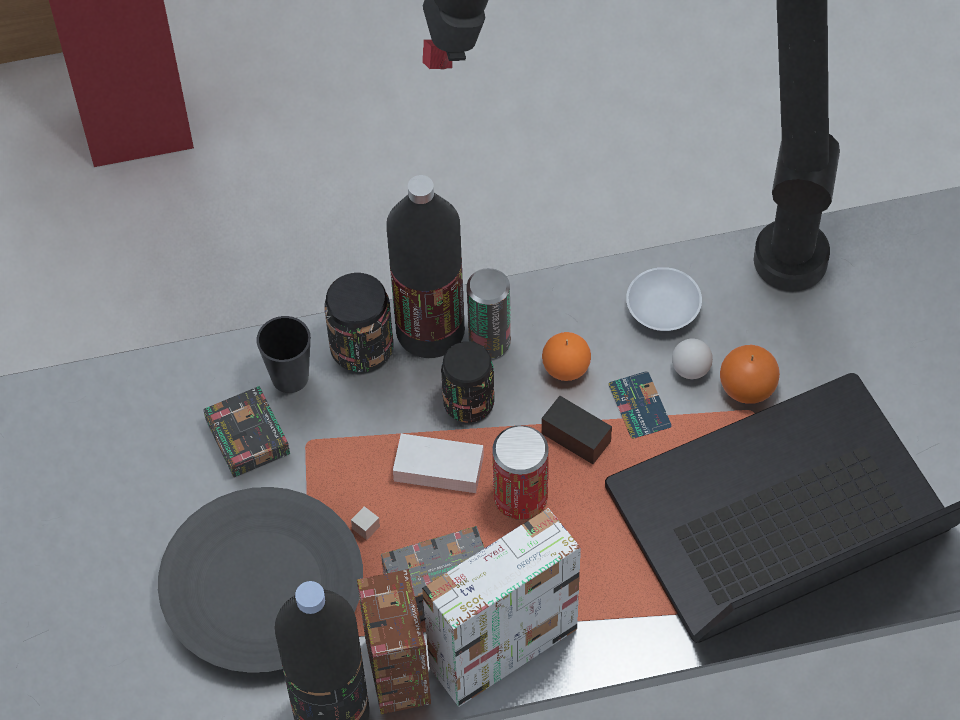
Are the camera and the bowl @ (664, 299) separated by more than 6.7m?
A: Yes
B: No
B
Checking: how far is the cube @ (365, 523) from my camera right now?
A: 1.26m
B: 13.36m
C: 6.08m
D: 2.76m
D
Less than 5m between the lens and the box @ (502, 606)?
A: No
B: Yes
B
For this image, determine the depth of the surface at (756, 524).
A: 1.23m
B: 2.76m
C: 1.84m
B
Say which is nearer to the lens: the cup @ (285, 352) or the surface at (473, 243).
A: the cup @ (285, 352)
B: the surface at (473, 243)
A
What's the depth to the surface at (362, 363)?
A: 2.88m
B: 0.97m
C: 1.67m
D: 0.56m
A
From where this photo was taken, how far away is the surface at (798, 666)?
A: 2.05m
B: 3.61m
B
